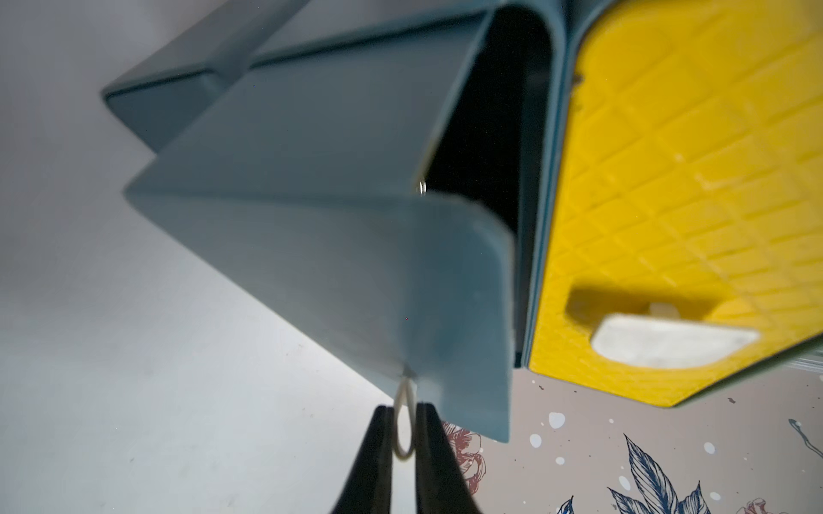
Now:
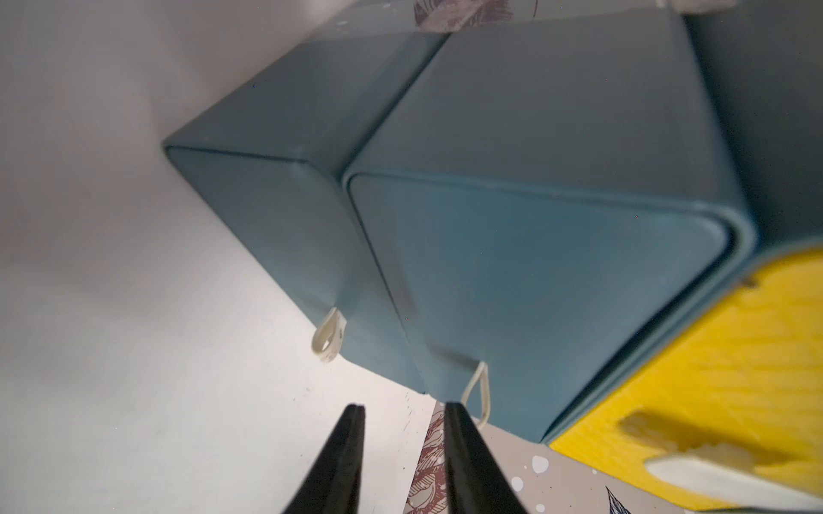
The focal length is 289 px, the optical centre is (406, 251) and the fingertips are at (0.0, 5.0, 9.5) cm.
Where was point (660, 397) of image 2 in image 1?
[581, 262]
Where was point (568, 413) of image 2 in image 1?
[524, 316]
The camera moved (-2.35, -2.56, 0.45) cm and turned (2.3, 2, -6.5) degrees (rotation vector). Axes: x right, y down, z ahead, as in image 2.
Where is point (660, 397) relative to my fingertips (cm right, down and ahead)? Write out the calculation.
In image 1: (581, 262)
Lens distortion: small
Without the rotation = (581, 262) rotated by (-2.3, -2, 6.5) degrees = (565, 292)
Disparity in y = 292 − 397 = -105 px
Pixels from centre = 292 − 251 = 41 px
Depth = (focal length × move down − pixels from centre × move ahead) / disparity = (289 × (-2.56) − 41 × 0.45) / (-105) = (-739.84 − 18.45) / (-105) = -758.29 / (-105) = 7.2 cm
Right of the camera ≈ 6.4 cm
Down from the camera ≈ 3.4 cm
From the fingertips = (right, down, depth) − fingertips = (6.4, 3.4, 7.2) − (0.0, 5.0, 9.5) = (6.4, -1.6, -2.3) cm
Between the fingers? no
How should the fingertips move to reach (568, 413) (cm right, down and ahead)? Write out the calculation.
In image 1: (524, 316)
Lens distortion: small
Without the rotation = (524, 316) rotated by (-2.3, -2, 6.5) degrees = (505, 340)
Disparity in y = 340 − 413 = -73 px
Pixels from centre = 340 − 251 = 89 px
Depth = (focal length × move down − pixels from centre × move ahead) / disparity = (289 × (-2.56) − 89 × 0.45) / (-73) = (-739.84 − 40.05) / (-73) = -779.89 / (-73) = 10.7 cm
Right of the camera ≈ 6.0 cm
Down from the camera ≈ 5.7 cm
From the fingertips = (right, down, depth) − fingertips = (6.0, 5.7, 10.7) − (0.0, 5.0, 9.5) = (6.0, 0.7, 1.2) cm
Between the fingers? no
